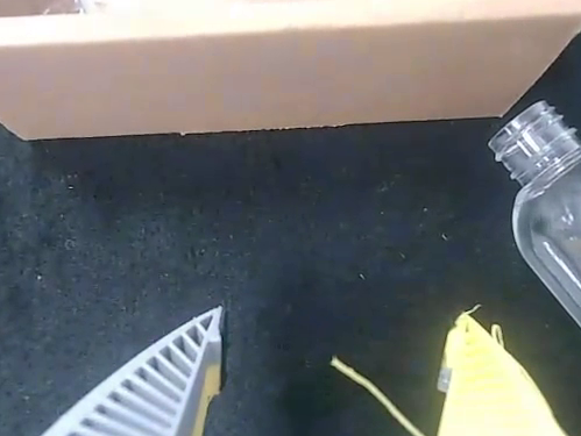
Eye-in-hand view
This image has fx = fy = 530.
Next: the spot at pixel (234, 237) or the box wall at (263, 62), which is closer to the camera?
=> box wall at (263, 62)
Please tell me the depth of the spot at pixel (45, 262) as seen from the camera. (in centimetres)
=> 16.2
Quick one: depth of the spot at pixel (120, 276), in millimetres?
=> 160
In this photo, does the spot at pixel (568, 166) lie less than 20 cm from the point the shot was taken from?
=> yes
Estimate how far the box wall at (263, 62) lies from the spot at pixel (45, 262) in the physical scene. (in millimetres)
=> 90
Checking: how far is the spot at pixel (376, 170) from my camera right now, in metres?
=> 0.168
